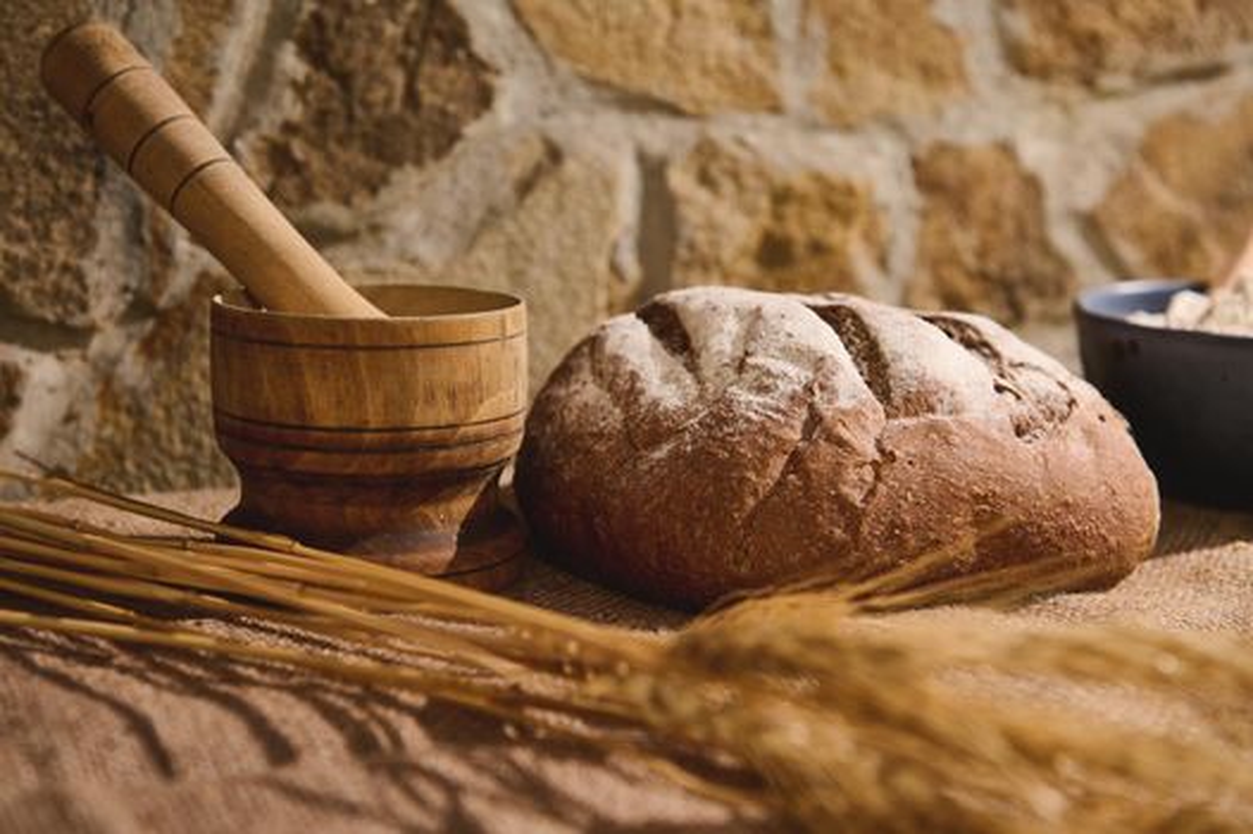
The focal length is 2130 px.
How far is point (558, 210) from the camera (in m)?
0.982
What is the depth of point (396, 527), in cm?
74.9
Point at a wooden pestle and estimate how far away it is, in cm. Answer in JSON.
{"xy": [189, 172], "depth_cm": 75.0}
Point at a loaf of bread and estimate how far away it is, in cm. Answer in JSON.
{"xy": [820, 446], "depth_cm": 74.2}
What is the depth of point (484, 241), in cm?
96.7
